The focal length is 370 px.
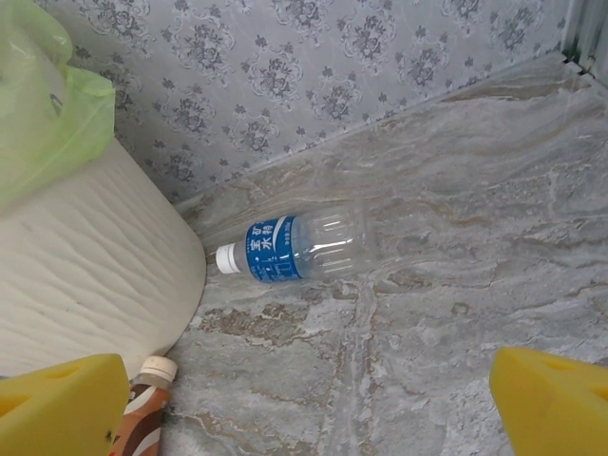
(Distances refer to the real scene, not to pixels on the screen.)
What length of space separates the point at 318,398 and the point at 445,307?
13.4 cm

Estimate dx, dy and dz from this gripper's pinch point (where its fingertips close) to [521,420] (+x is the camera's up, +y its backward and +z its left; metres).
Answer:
(-0.008, 0.011, -0.047)

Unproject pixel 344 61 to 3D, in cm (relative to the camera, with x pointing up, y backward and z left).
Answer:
(19.8, -43.8, -4.6)

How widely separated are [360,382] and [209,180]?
1.159ft

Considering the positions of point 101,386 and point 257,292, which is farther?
point 257,292

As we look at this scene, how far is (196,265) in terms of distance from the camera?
42.4 centimetres

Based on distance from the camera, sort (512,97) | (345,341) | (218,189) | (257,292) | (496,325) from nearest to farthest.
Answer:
(496,325)
(345,341)
(257,292)
(512,97)
(218,189)

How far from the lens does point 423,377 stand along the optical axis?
29.5cm

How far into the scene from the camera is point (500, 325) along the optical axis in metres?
0.30

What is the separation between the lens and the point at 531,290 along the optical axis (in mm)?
305

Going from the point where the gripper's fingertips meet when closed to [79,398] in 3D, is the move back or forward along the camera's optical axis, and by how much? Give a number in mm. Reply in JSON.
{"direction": "back", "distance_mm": 18}

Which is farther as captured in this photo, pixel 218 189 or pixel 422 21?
pixel 218 189

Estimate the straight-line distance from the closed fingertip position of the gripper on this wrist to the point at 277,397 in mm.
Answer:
259

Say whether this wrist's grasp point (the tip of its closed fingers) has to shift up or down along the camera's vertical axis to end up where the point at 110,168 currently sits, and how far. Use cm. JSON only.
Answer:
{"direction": "up", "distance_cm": 8.8}

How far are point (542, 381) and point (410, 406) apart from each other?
0.788 ft

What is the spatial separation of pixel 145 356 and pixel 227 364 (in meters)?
0.08

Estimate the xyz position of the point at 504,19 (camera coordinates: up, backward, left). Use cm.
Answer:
(24.7, -43.3, -23.6)

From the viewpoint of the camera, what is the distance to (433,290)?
1.092 ft

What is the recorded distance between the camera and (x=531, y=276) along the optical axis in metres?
0.31

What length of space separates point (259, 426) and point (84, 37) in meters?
0.41

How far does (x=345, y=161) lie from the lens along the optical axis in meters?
0.46

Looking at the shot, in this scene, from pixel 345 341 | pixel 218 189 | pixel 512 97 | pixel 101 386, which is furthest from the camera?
pixel 218 189

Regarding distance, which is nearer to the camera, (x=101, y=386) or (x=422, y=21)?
(x=101, y=386)

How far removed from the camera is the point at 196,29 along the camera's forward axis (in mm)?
383

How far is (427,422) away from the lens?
0.908 ft

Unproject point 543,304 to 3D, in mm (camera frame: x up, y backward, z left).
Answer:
(-61, -296, -192)

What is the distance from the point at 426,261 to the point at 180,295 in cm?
25.2
